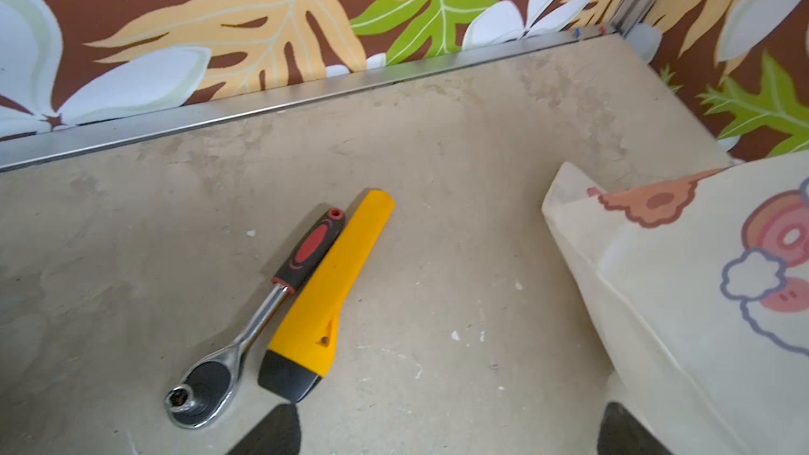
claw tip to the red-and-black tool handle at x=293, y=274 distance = 0.182 m.
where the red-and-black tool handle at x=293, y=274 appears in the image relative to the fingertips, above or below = Above.
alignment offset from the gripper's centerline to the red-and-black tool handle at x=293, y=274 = 0.107 m to the left, then 0.051 m down.
